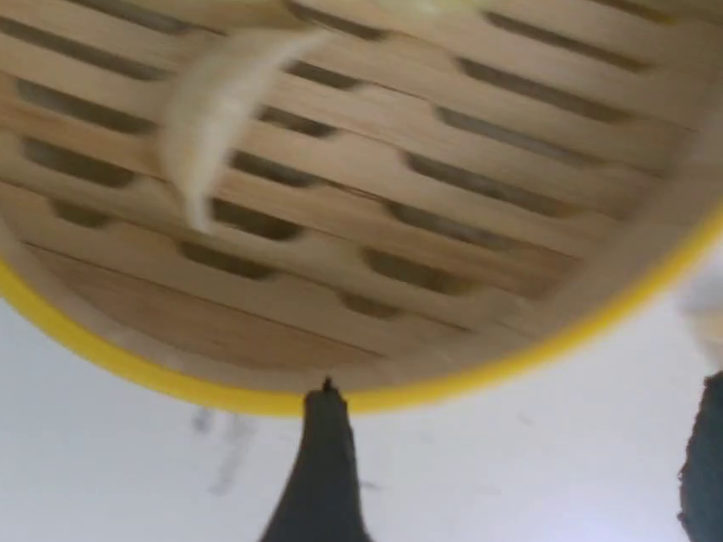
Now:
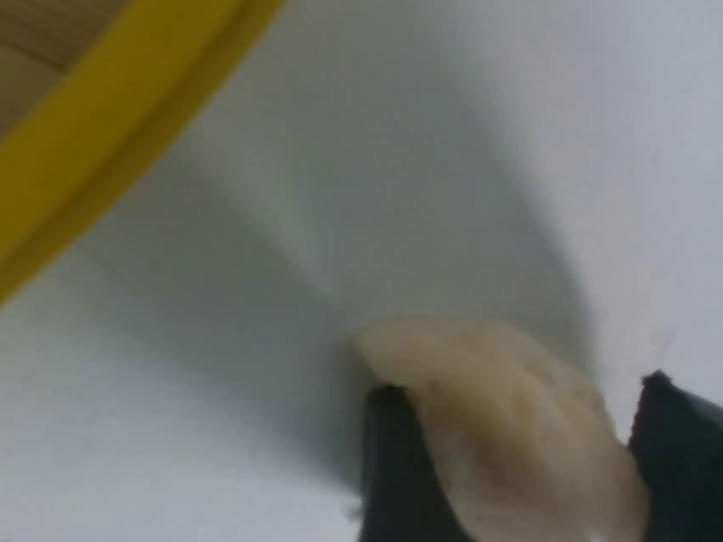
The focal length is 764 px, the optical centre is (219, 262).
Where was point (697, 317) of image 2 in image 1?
out of view
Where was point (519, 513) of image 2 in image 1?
out of view
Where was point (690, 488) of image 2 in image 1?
on the gripper
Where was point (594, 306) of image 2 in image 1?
out of view
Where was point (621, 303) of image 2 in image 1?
out of view
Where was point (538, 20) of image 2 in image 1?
out of view
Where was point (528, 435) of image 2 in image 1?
out of view
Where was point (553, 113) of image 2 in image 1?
out of view
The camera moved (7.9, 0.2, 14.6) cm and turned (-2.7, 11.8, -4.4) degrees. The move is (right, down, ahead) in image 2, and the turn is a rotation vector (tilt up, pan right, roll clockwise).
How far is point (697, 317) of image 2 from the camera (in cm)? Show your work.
In image 1: out of view, so can't triangulate
Depth by eye ~ 13.3 cm
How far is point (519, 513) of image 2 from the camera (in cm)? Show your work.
In image 1: out of view, so can't triangulate
Depth by eye ~ 10.8 cm
